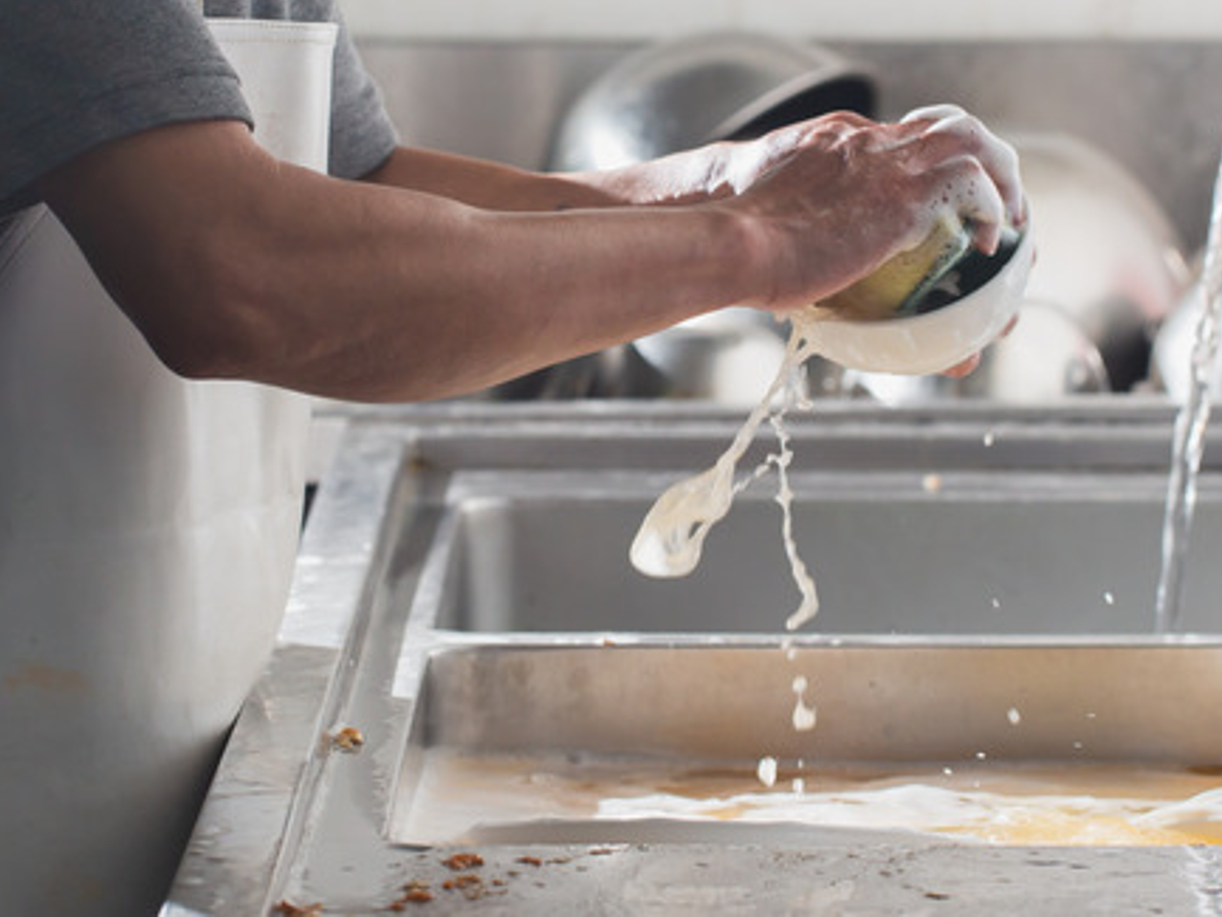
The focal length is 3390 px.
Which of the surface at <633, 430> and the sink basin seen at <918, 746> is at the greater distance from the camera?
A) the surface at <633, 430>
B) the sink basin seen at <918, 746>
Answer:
A) the surface at <633, 430>
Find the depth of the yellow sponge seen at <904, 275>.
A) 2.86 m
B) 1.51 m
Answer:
B) 1.51 m
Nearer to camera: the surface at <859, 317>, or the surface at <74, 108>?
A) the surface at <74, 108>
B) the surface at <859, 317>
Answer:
A) the surface at <74, 108>
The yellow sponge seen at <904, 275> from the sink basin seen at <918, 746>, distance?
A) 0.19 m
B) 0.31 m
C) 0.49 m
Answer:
B) 0.31 m
